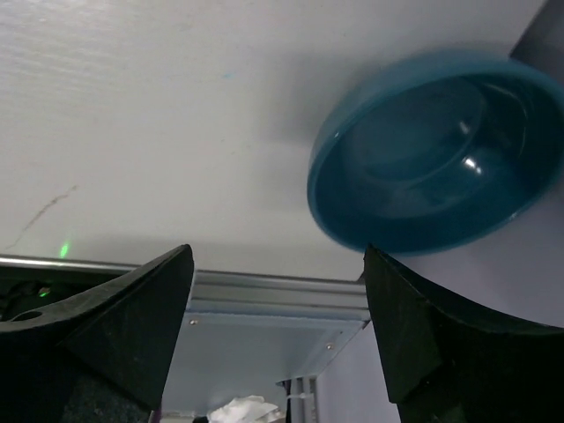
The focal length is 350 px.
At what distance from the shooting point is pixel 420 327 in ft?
0.269

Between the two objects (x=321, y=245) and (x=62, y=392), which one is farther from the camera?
(x=321, y=245)

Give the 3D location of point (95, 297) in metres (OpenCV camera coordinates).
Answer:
(-0.050, 0.022, 0.088)

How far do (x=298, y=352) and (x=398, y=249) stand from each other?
28.2 cm

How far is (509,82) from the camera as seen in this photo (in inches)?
5.96

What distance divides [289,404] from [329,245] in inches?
14.53

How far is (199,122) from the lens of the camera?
0.603 ft

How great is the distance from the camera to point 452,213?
0.675ft

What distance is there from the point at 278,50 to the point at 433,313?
0.428 feet

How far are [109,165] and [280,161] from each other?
3.98 inches

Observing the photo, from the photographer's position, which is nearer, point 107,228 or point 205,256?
point 107,228

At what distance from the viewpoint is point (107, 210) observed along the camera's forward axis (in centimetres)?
23.2

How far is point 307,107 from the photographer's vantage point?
0.593ft

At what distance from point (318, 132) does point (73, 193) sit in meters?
0.160

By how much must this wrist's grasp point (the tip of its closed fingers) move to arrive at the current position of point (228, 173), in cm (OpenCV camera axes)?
(-3.2, -4.1, 6.3)

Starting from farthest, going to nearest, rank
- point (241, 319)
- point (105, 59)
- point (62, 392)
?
point (241, 319) → point (105, 59) → point (62, 392)

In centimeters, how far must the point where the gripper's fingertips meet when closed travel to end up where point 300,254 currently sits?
13.5

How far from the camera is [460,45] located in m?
0.159

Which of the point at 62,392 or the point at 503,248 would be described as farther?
the point at 503,248

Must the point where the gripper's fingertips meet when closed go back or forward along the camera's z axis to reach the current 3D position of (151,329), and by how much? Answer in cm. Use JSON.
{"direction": "back", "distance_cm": 4.5}

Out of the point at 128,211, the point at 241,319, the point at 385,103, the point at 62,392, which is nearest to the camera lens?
the point at 62,392

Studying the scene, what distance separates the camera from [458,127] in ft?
0.625

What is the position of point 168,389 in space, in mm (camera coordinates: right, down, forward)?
(-192, 285, 546)

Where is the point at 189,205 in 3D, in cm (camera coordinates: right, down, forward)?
(-6.7, -0.3, 23.3)

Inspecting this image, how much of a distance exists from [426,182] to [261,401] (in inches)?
21.32

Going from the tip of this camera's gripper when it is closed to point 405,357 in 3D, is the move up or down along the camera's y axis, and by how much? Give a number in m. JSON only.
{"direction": "down", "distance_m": 0.021}

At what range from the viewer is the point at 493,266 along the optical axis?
0.205 m
